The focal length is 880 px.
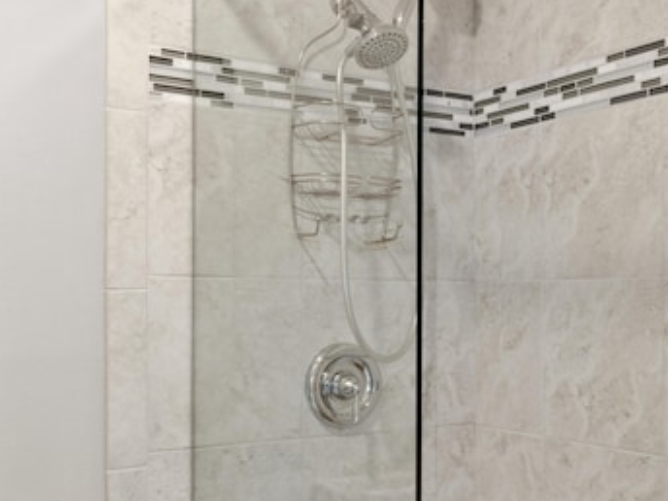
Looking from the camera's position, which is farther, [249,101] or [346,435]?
[249,101]

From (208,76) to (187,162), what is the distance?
0.55 feet

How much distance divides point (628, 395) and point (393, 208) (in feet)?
2.41

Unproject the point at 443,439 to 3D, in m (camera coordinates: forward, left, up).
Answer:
(2.03, -0.26, -0.44)

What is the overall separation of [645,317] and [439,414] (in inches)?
24.0

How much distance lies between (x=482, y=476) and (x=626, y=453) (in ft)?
1.58

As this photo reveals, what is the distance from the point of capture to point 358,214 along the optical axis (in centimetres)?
124

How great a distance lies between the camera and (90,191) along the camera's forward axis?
1.65m

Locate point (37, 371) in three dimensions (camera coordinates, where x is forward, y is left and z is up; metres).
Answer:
(1.60, 0.51, -0.21)

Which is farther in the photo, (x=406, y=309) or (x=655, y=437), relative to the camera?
(x=655, y=437)

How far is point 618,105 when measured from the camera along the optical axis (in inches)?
66.5

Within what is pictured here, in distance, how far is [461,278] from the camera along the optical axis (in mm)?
2079

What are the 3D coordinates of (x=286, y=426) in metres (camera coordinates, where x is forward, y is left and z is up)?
(1.39, 0.07, -0.28)

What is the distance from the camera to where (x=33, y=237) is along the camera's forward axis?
1609 mm

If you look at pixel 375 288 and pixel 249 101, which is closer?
pixel 375 288

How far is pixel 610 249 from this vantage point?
1.69 metres

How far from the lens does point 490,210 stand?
2052mm

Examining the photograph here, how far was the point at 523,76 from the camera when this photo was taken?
1961mm

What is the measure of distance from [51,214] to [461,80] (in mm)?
1006

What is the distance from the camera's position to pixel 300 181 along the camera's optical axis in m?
1.37

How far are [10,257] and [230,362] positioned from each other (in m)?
0.41
